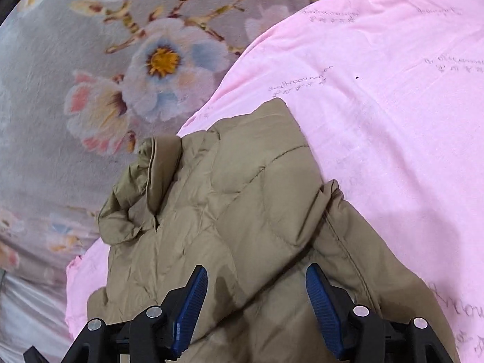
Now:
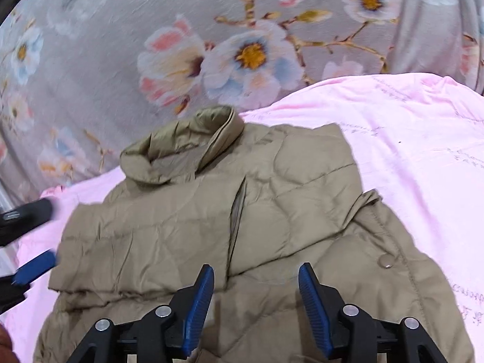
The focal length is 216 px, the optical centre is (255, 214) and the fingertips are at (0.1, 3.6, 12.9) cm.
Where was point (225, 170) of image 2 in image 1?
[174, 203]
